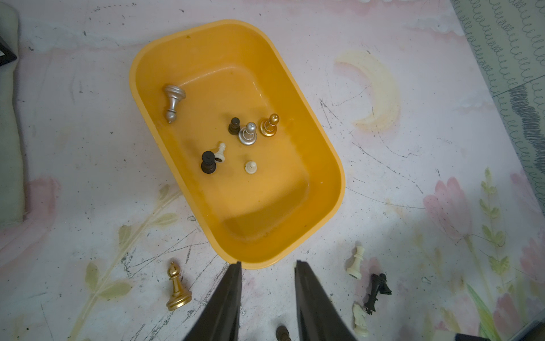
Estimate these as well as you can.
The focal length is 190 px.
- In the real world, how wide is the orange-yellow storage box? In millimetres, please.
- 162 mm.
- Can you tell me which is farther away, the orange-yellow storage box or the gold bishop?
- The orange-yellow storage box.
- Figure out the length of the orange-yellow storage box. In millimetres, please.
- 244 mm.
